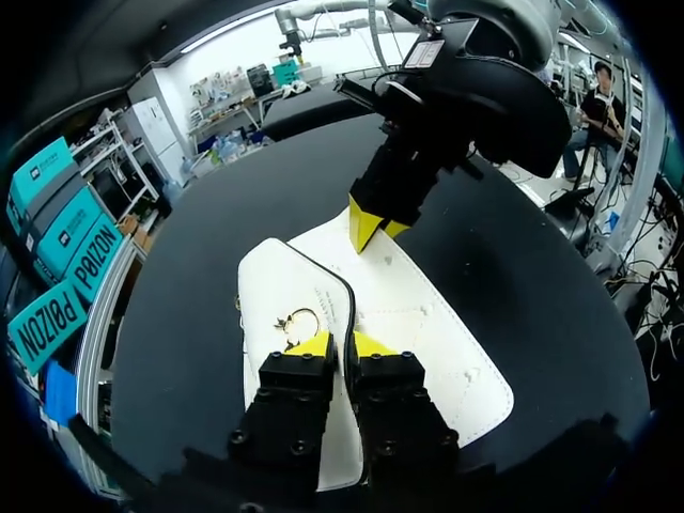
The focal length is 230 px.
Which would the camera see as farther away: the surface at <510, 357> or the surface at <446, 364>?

The surface at <510, 357>.

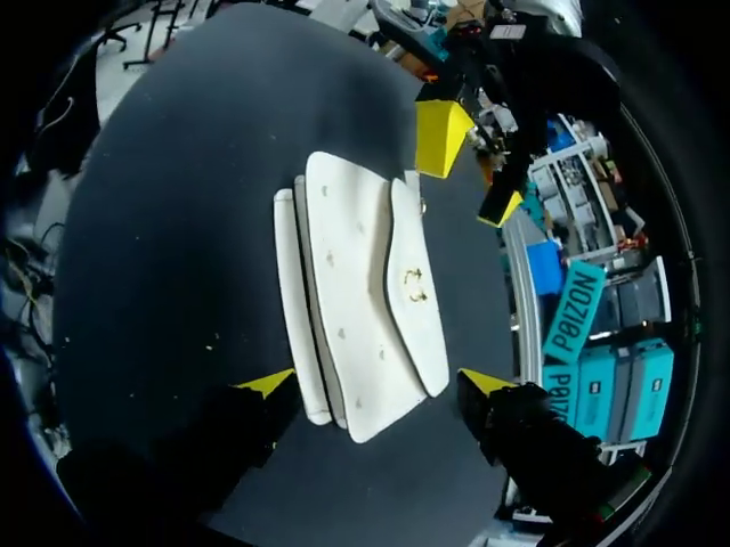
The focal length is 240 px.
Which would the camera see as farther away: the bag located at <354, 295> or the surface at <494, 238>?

The surface at <494, 238>.

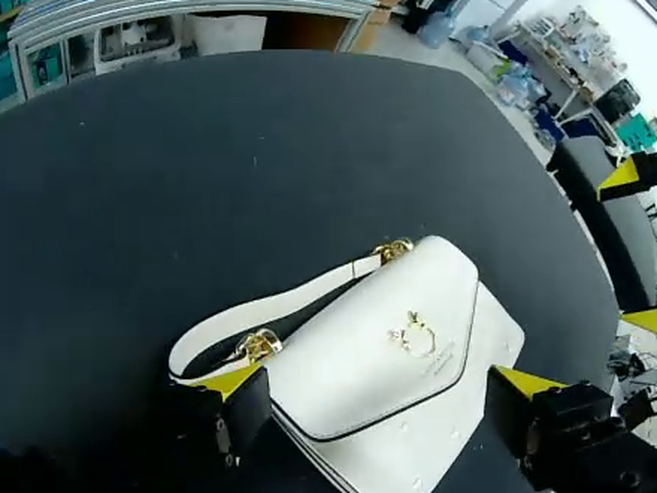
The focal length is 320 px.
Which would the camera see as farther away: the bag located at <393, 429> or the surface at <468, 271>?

The surface at <468, 271>.

